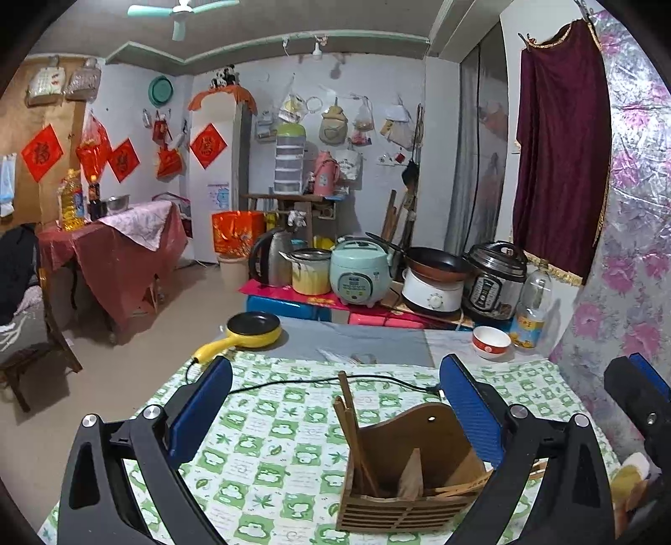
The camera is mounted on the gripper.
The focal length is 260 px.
> Please give distance of the surface at <280, 215> from the surface at <327, 218>. Tell me briefly.
Estimated: 1.3 feet.
> From the surface at <434, 241>, how far is the surface at <284, 335>? Tell me briefly.
Straight line: 6.0 feet.
> Please report the distance between the lens and the surface at <280, 215>. Tell me briefly.
About 6.6 feet.
> Check which of the surface at <284, 83> and the surface at <284, 335> is farther from the camera. Tell me briefly.
The surface at <284, 83>.
> Depth estimate for the surface at <327, 218>, please. Tell me briefly.
6.7 feet or so.
> Tell me if the surface at <207, 458> is beyond 2 feet from the camera. (yes/no)
No.
